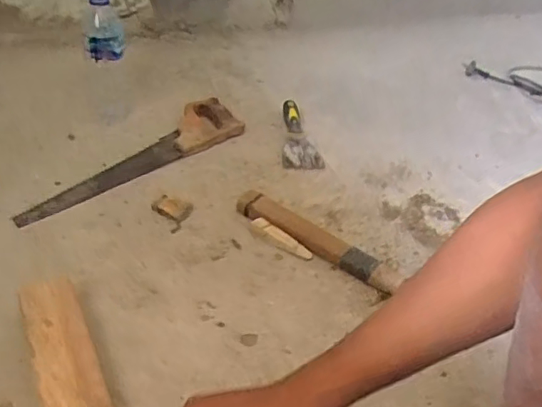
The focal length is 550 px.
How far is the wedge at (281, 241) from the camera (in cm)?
77.3
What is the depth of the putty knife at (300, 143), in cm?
100.4
